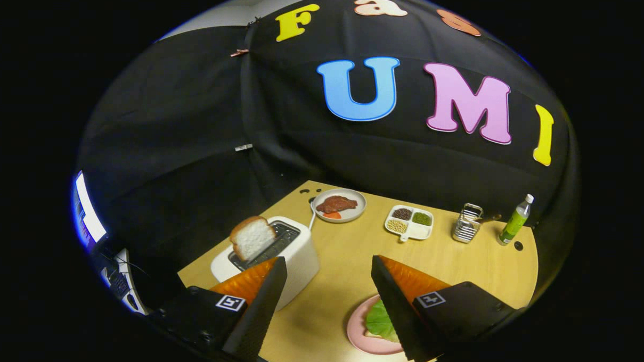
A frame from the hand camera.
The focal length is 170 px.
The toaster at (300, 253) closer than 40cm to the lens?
yes
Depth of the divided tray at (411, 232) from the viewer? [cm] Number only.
45.8
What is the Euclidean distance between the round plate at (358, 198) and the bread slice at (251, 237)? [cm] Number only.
49.7
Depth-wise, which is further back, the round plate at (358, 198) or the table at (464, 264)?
round plate
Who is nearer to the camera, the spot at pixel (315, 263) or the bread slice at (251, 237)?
bread slice at (251, 237)
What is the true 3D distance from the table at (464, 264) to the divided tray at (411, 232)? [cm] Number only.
21.0
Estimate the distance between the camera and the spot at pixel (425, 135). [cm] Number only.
53.3
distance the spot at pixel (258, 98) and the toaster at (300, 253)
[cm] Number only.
92.0
